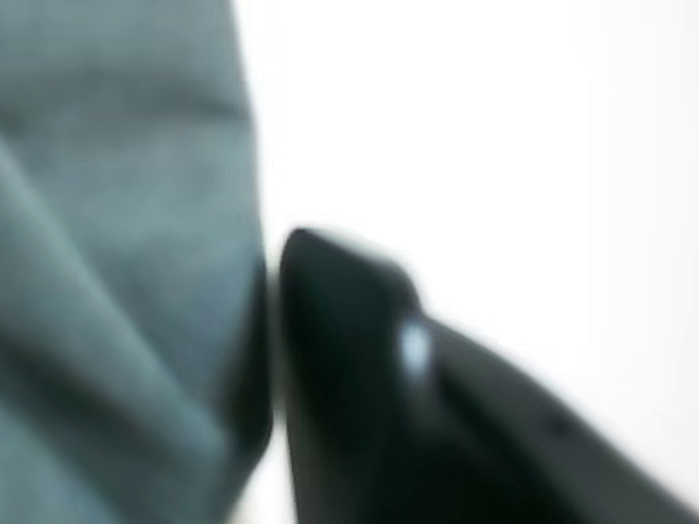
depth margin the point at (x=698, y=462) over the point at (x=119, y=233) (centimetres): 6.1
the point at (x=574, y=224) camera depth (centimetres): 15.8
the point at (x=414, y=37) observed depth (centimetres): 14.1
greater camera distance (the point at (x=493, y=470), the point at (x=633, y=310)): point at (x=633, y=310)
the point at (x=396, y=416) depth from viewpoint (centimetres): 8.3
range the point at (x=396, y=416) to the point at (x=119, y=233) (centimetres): 4.9
